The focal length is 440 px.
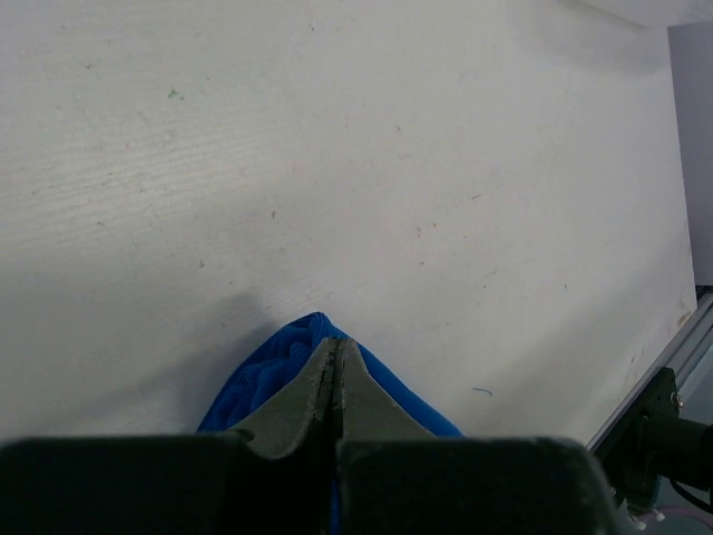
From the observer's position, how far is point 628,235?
46.1 cm

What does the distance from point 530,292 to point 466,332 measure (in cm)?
8.3

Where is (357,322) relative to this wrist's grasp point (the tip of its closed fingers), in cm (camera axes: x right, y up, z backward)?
(0.4, -0.6, -10.6)

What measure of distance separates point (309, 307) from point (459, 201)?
0.445 ft

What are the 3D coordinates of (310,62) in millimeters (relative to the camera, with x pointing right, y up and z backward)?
(-29, 111, -231)

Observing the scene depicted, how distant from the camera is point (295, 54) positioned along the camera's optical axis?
0.226 metres

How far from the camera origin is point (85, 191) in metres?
0.173

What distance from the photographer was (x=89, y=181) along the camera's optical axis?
0.571 feet

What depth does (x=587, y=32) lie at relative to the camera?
39.9 cm

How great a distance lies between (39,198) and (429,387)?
0.236 metres

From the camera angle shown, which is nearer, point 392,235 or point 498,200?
point 392,235

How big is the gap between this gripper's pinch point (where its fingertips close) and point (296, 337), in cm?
6.7

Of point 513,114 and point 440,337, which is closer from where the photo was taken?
point 440,337

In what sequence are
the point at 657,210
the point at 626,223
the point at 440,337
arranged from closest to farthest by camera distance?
the point at 440,337, the point at 626,223, the point at 657,210

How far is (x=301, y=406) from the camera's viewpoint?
0.286 feet

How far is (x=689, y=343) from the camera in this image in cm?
56.9

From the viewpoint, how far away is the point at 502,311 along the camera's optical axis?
336 mm

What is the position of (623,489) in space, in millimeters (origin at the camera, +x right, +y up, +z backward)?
(268, -226, -443)

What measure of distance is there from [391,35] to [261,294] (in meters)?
0.176

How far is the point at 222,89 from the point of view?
8.06 inches

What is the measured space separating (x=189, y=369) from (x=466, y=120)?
239mm

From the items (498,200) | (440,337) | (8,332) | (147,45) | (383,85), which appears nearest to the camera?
(8,332)

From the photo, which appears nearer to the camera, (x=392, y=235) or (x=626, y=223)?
(x=392, y=235)

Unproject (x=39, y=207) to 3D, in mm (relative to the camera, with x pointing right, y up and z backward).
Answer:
(-125, 24, -165)

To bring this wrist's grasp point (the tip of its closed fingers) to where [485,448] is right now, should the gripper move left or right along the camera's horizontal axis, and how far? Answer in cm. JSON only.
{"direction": "right", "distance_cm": 1.7}

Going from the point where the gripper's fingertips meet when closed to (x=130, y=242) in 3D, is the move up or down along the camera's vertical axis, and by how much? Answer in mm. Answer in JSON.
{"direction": "up", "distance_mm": 37}

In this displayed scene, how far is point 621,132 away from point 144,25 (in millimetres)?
446
